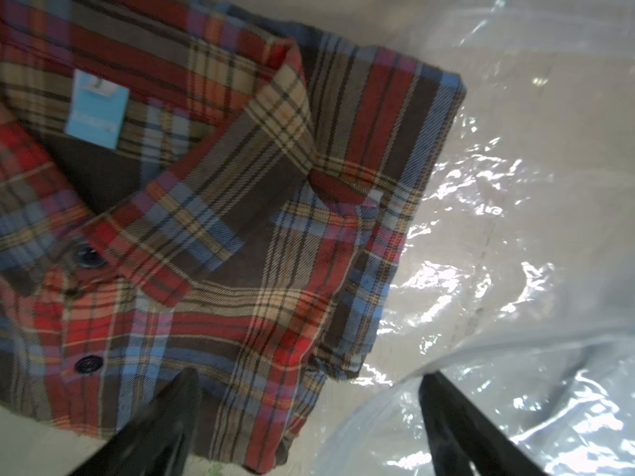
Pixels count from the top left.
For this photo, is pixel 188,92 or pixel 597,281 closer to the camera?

pixel 188,92

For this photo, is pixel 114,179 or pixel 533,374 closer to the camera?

pixel 114,179

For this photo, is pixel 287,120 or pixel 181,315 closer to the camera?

pixel 287,120

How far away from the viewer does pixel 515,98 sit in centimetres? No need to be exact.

13

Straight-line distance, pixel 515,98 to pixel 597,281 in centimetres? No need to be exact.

13

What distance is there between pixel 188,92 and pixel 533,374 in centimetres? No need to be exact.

28

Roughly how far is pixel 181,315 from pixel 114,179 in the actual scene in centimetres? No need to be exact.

7

